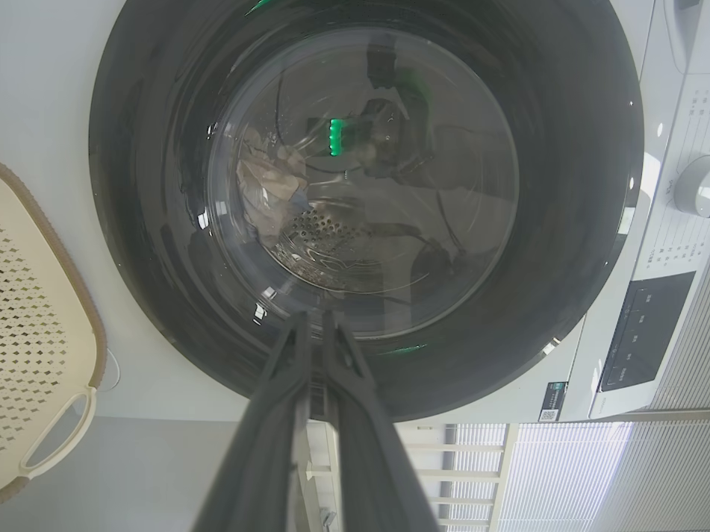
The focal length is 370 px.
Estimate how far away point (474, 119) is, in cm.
34.1
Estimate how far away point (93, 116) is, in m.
0.332
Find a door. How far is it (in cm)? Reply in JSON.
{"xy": [148, 219], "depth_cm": 35.1}
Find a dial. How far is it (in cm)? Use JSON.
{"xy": [707, 186], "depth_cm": 32.2}
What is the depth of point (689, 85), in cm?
31.2
